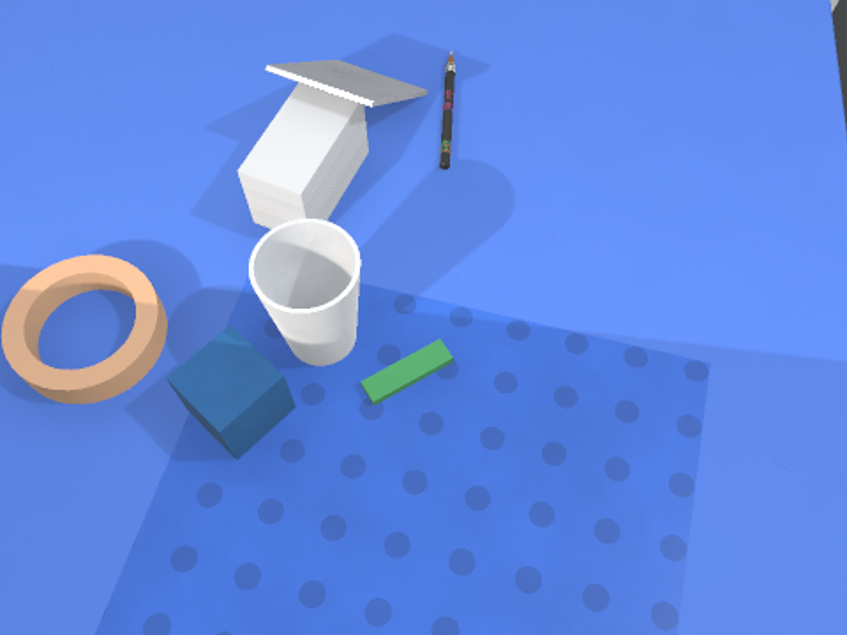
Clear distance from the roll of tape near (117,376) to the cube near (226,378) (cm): 4
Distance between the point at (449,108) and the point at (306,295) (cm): 21
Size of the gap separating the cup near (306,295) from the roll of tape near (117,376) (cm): 8
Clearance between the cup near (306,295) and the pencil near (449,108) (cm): 14
